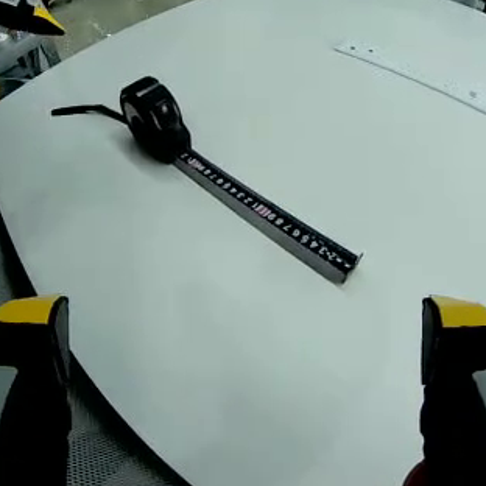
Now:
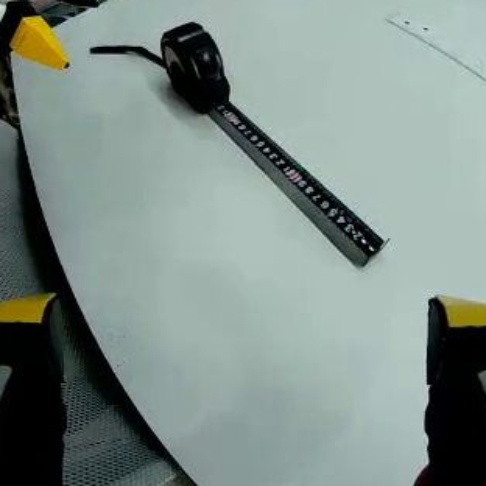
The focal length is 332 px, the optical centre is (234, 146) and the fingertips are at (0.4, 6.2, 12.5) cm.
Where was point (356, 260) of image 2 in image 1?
[335, 279]
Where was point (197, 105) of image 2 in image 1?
[161, 156]
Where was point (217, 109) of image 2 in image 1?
[181, 158]
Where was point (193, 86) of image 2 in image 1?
[156, 138]
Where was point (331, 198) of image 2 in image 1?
[301, 226]
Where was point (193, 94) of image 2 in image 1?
[156, 145]
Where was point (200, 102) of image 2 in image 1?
[163, 152]
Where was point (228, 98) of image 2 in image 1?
[190, 146]
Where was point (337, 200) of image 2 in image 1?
[307, 226]
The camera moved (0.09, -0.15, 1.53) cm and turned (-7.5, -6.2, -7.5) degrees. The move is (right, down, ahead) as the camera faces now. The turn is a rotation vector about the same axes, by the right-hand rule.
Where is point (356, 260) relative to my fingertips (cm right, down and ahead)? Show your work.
In image 1: (335, 279)
Lens distortion: too large to triangulate
Estimated depth: about 24.3 cm
Right of the camera: about 9.8 cm
Down from the camera: about 9.2 cm
Offset = (right, down, depth) - fingertips = (9.8, 9.2, 24.3) - (0.4, 6.2, 12.5) = (9.4, 3.0, 11.8) cm
Between the fingers? no
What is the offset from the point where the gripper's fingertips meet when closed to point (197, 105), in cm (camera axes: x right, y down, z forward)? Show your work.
In image 1: (161, 156)
Lens distortion: small
Corrected for the turn = (161, 156) rotated by (7.5, 6.2, 7.5) degrees = (200, 106)
Shift in x = 200 - 197 = 3 px, too small to triangulate
Estimated depth: about 36.2 cm
Right of the camera: about -4.2 cm
Down from the camera: about -4.6 cm
Offset = (right, down, depth) - fingertips = (-4.2, -4.6, 36.2) - (0.4, 6.2, 12.5) = (-4.6, -10.8, 23.7) cm
Between the fingers? no
